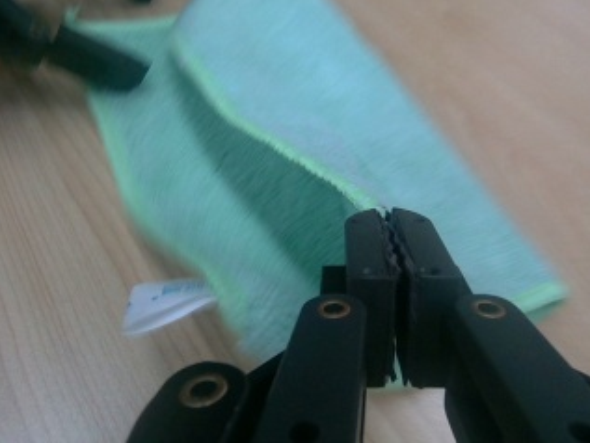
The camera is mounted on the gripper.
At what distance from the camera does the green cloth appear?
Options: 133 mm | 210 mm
210 mm
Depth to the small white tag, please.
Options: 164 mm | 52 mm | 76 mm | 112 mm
164 mm
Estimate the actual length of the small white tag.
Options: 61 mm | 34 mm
34 mm
